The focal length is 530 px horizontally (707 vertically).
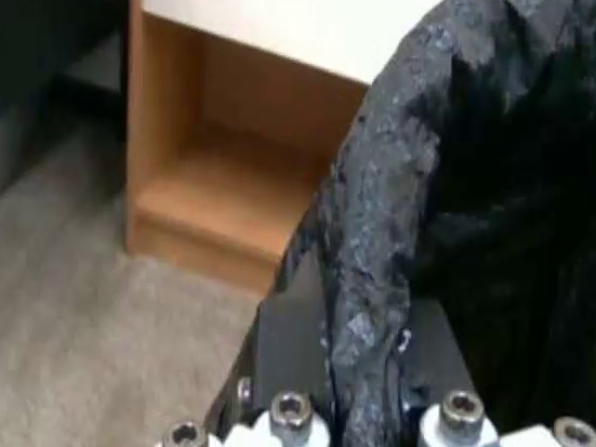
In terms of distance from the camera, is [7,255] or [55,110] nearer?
[7,255]

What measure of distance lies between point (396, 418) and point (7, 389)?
0.61m

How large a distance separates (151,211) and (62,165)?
0.26 metres

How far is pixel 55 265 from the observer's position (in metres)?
0.74

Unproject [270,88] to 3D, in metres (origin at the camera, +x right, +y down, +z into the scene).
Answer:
(-0.047, -0.183, 0.978)

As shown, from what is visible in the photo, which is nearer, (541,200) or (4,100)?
(541,200)

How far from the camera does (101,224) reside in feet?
2.72

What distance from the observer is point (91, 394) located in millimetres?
600

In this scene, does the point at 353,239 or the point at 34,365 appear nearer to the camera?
the point at 353,239

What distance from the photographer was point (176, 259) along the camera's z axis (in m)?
0.79

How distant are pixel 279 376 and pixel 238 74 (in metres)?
0.91

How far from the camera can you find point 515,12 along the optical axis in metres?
0.16

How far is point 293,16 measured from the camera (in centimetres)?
63.2

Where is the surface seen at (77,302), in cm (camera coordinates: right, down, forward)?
(-29.6, 8.0, 70.0)

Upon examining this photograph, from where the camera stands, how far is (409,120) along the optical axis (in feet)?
0.44

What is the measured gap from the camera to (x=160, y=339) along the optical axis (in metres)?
0.68

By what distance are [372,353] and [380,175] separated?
37 millimetres

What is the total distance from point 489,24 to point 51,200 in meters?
0.82

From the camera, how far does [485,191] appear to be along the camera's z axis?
187mm

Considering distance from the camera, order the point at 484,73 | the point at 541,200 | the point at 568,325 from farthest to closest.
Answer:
the point at 568,325
the point at 541,200
the point at 484,73

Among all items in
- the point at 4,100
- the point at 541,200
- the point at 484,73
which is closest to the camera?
the point at 484,73

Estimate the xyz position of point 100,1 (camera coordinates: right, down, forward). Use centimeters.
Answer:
(-28.1, -23.6, 76.8)

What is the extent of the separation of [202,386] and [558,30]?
0.55 meters
